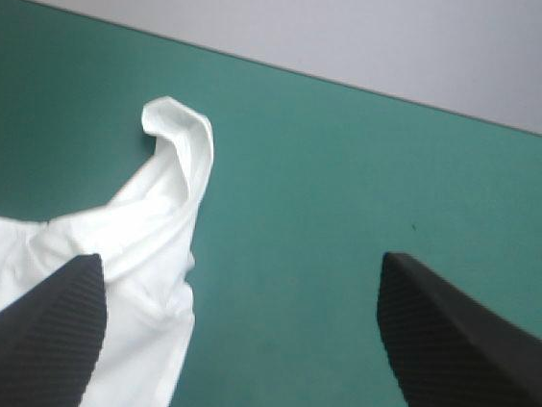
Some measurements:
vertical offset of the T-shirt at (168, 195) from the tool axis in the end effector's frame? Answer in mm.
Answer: 65 millimetres down.
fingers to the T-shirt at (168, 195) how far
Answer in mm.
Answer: About 212 millimetres.
